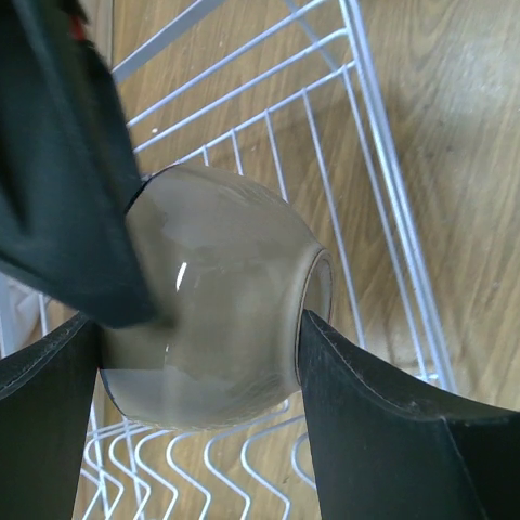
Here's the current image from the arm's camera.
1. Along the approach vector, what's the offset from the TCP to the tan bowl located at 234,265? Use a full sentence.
Depth-wise, along the approach, the tan bowl located at 234,265 lies in front of the fingers by 0.2 inches.
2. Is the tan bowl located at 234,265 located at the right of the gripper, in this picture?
Yes.
